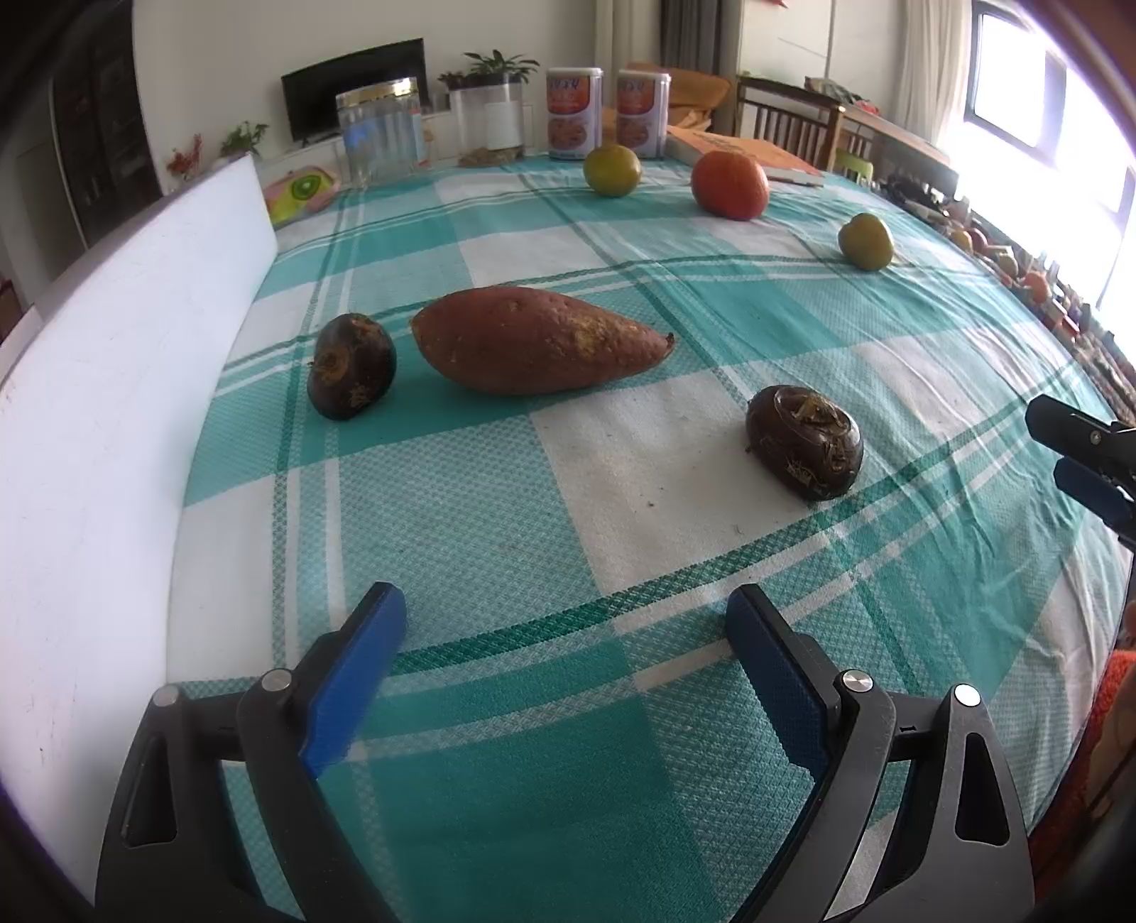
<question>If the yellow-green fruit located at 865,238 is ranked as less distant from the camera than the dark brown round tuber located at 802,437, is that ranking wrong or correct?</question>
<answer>wrong</answer>
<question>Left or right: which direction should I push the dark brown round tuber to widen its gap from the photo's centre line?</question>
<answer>right</answer>
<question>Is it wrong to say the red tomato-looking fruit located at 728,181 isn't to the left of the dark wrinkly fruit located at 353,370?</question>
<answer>no</answer>
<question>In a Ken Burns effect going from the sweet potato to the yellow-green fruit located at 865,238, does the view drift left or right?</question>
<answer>right</answer>
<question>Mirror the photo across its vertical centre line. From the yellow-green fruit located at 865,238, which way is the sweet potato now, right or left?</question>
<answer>right</answer>
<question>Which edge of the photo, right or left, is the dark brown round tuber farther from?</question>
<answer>left</answer>
